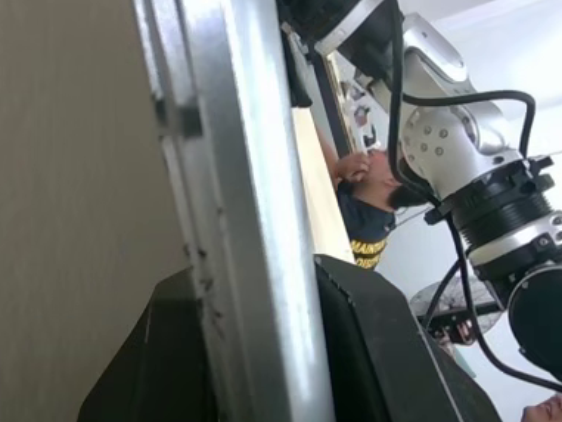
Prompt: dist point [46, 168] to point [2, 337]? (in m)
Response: 0.033

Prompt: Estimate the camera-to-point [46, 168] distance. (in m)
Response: 0.104

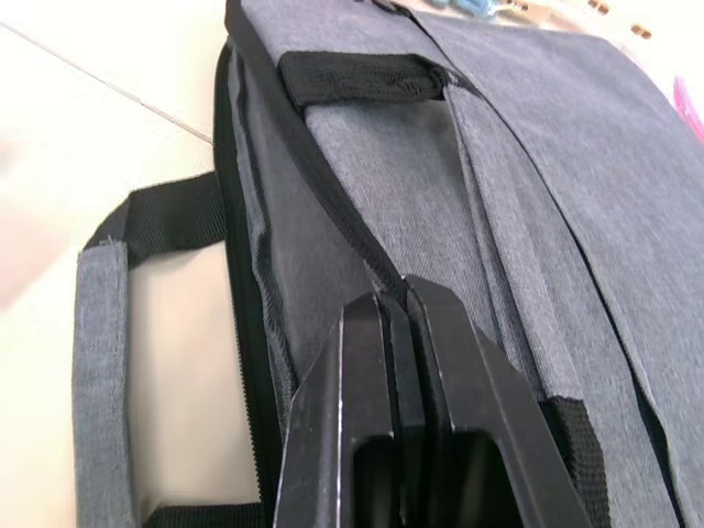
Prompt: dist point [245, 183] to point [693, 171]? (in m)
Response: 0.199

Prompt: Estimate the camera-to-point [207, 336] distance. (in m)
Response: 0.147

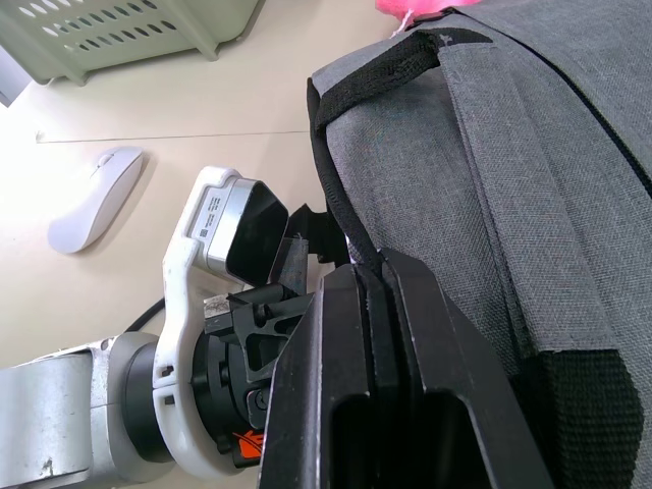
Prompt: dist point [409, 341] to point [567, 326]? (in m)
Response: 0.039

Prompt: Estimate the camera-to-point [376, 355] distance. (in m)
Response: 0.064

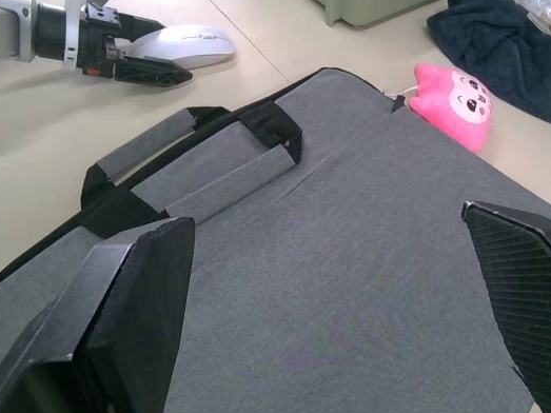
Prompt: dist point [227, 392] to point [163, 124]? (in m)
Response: 0.250

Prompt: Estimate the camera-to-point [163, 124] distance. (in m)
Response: 0.388

